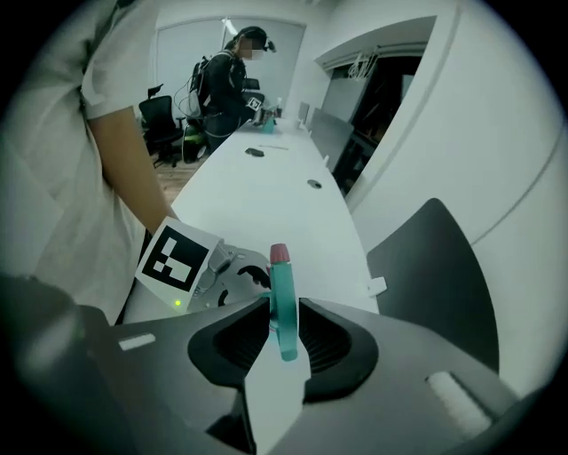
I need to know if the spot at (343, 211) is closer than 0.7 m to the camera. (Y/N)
Y
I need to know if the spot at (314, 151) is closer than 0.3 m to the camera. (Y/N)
N
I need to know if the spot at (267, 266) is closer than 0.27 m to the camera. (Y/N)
Y
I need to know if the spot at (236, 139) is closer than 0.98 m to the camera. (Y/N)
Y
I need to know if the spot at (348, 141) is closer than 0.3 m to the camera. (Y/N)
N
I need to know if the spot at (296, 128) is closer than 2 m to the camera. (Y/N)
Y
